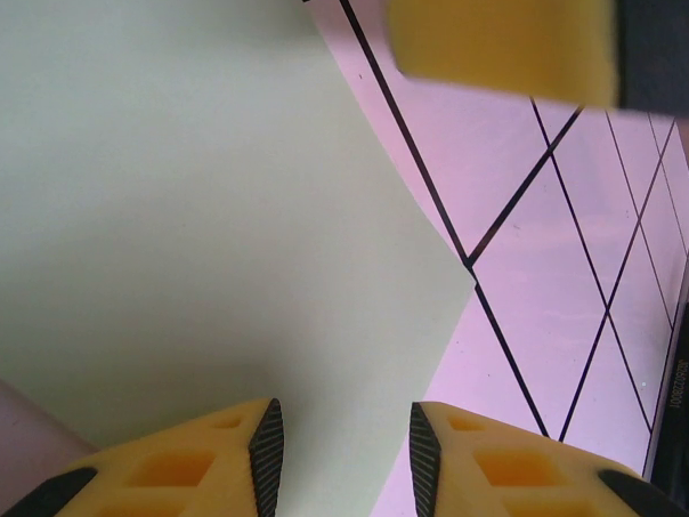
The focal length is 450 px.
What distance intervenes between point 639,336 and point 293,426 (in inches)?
10.79

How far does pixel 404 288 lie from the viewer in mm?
138

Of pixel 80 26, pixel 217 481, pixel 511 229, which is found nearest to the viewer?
pixel 217 481

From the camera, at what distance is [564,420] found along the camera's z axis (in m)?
0.204

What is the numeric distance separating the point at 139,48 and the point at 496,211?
13.8 cm

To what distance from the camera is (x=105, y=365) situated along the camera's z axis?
0.080m

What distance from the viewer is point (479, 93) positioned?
180 mm

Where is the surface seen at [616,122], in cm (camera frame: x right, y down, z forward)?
(18.2, -9.1, 30.0)

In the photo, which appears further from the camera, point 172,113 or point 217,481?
point 172,113

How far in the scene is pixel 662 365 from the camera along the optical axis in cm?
31.9

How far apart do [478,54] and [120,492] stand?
0.080 m

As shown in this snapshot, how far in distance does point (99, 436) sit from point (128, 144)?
0.054 m

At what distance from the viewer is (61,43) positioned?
8.0 cm

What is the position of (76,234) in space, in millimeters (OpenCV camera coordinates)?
(-47, -4, 79)

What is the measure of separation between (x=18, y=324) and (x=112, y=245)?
0.020m

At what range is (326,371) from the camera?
0.114 metres

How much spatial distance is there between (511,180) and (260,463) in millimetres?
156

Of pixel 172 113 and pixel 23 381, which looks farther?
pixel 172 113

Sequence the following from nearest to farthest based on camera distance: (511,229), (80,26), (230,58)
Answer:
(80,26), (230,58), (511,229)

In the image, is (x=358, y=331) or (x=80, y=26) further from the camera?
(x=358, y=331)

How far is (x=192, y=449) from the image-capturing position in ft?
0.231

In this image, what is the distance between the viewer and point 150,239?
0.087 m

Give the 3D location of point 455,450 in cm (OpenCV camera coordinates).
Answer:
(1.7, 3.0, 7.0)
